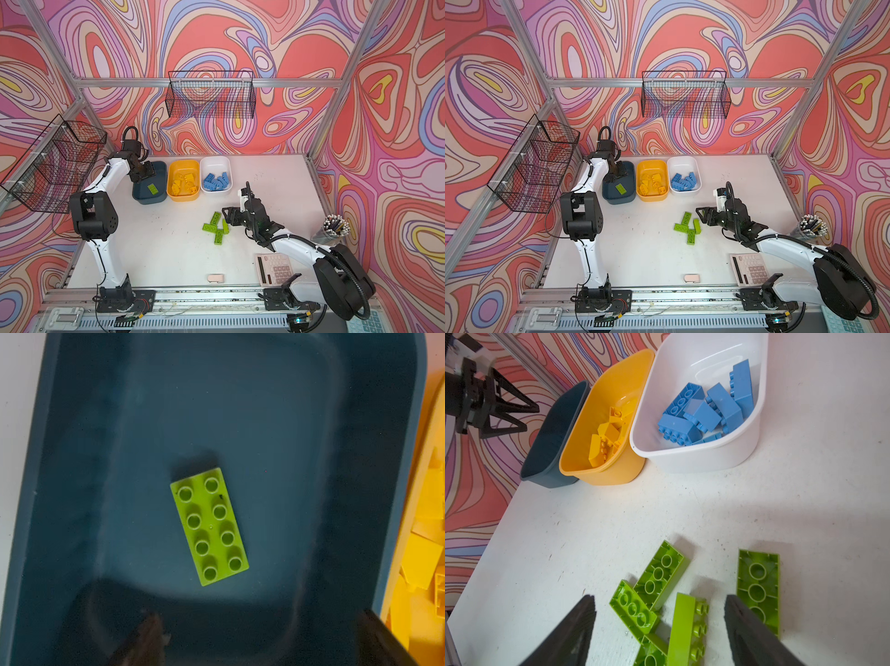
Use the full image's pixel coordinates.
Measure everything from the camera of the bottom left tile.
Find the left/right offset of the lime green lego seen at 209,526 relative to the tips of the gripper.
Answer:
Left 1 inch
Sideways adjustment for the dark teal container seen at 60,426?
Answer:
Left 3 inches
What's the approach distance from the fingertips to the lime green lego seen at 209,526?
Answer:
About 4 inches
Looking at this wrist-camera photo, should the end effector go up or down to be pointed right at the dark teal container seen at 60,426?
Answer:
Up
